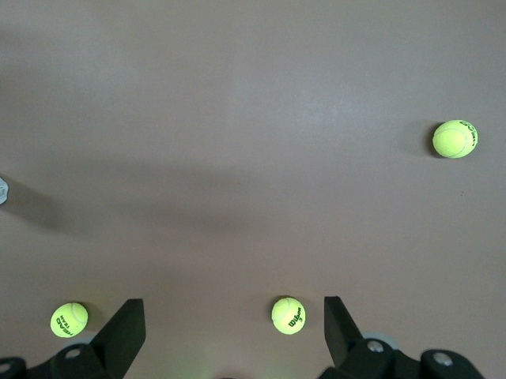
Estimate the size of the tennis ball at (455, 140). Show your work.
True size ≈ 6.5 cm
Edge pixels: (455, 120), (455, 158)
Apparent size = 158 − 120 = 38 px
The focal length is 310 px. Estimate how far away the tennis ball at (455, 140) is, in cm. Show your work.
Depth = focal length × true size ÷ apparent size = 310 × 6.5 ÷ 38 = 53.0 cm
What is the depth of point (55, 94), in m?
0.591
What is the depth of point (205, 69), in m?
0.569
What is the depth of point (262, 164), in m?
0.596
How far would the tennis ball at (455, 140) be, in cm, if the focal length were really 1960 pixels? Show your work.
Depth = focal length × true size ÷ apparent size = 1960 × 6.5 ÷ 38 = 335.3 cm
